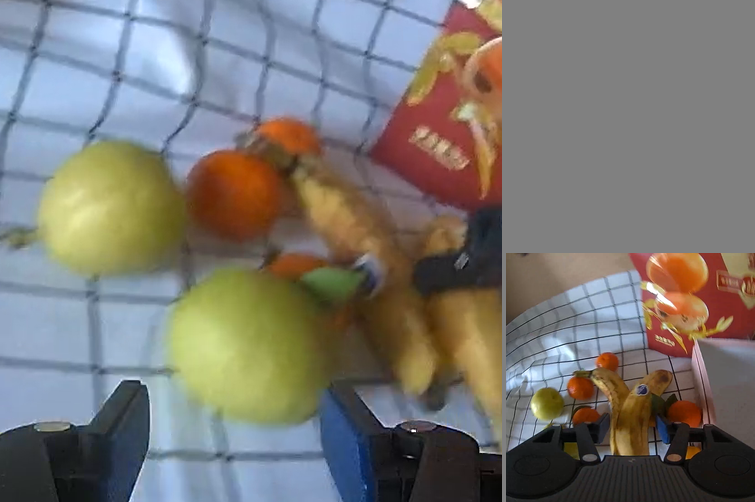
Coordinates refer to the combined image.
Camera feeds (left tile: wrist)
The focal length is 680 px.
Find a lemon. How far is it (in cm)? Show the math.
Pixel: (248, 347)
Edges: (164, 336), (331, 357)
Span in pixels = √((331 - 164)² + (357 - 336)²) = 168 px
Actual span ≈ 6.2 cm
Distance from the camera = focal length · actual span / span in pixels = 680 · 6.2 / 168 = 25.1 cm
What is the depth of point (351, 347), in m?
0.318
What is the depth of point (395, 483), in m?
0.095
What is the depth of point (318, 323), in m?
0.249
